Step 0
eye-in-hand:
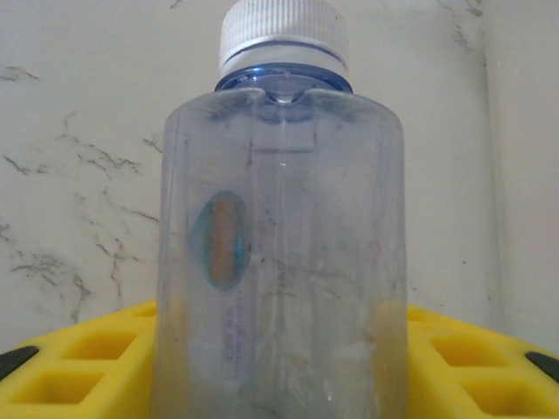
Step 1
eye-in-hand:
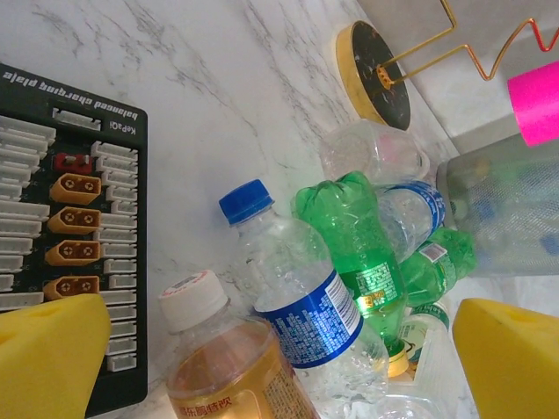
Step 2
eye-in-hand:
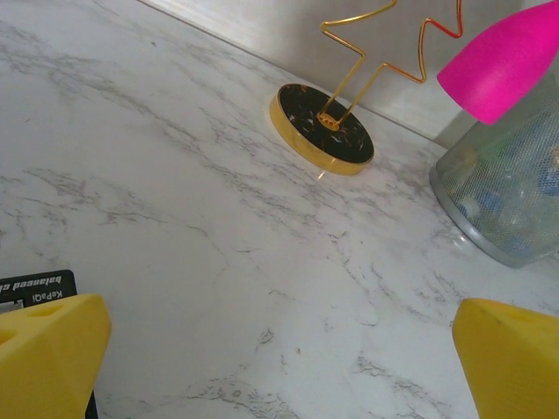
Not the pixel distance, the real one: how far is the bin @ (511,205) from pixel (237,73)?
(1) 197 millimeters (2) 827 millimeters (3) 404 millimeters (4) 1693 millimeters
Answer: 3
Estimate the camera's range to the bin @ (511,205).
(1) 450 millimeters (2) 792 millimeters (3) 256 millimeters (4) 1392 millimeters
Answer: 1
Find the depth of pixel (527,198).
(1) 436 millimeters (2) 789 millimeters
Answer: 1
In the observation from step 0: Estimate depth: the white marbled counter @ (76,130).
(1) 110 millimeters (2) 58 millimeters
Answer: 1
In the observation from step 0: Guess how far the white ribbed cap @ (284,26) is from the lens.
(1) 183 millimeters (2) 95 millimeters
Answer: 2
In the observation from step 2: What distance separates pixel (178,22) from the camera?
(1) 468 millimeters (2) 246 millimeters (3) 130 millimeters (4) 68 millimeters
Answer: 1
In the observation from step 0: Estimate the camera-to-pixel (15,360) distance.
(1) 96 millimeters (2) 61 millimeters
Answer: 2
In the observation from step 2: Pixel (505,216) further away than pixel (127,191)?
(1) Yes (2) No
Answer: 1
